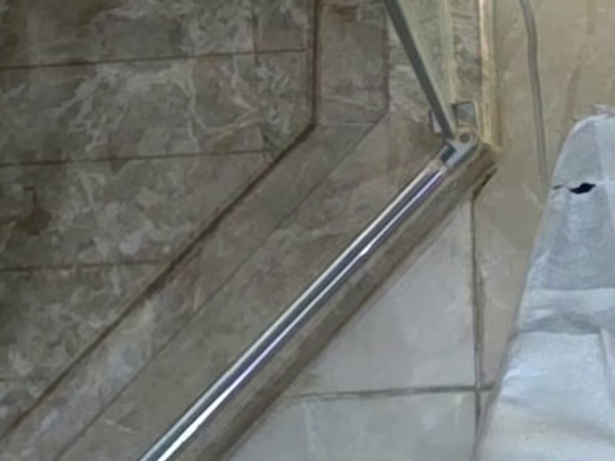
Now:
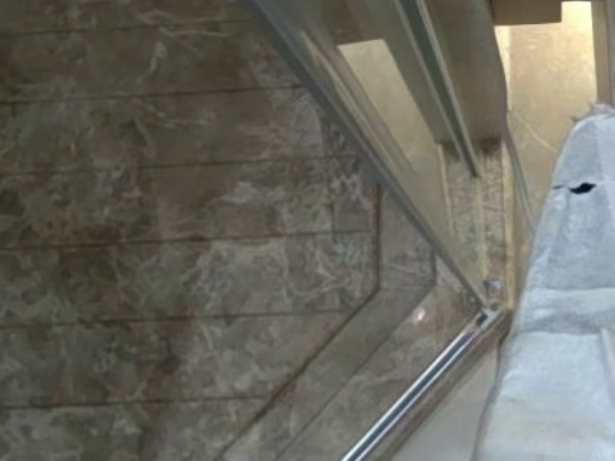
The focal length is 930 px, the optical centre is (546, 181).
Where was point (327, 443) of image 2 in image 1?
[238, 319]
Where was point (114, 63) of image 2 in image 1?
out of view
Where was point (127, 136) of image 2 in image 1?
out of view
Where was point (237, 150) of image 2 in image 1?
out of view
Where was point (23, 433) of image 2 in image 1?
out of view
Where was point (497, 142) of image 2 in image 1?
out of view
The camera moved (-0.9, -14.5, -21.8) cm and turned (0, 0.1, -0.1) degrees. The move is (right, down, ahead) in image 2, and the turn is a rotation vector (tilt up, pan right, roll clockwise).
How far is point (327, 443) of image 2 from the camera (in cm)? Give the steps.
Match in image 1: (238, 319)
Lens distortion: small
With the camera's turn undone = (238, 319) rotated by (0, -0.1, 0.1) degrees = (236, 319)
Disparity in y = 319 - 443 = -124 px
Pixels from centre = 319 - 181 = 138 px
Depth = (focal length · move down - pixels from centre · move ahead) / disparity = (930 · (-14.5) - 138 · (-21.8)) / (-124) = (-13485 - (-3008.4)) / (-124) = -10476.6 / (-124) = 84.5 cm
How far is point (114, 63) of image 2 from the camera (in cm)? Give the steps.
Match in image 1: out of view, so can't triangulate
Estimated depth ≈ 96.6 cm
